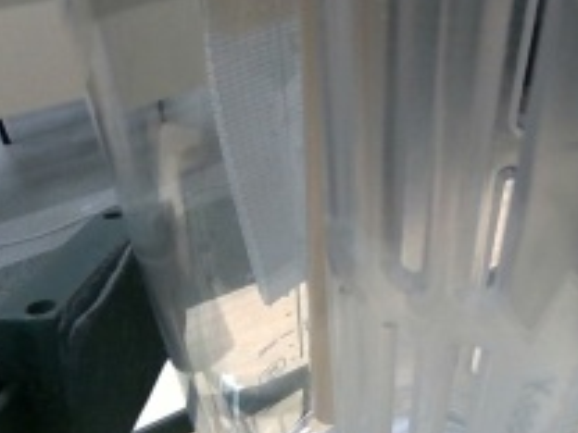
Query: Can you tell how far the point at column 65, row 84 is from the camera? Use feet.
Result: 5 ft or so.
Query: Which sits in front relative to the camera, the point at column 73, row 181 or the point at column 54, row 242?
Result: The point at column 54, row 242 is closer.
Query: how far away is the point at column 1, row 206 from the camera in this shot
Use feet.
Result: Somewhere near 6 ft.
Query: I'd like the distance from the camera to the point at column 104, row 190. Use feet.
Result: It's 6 ft away.
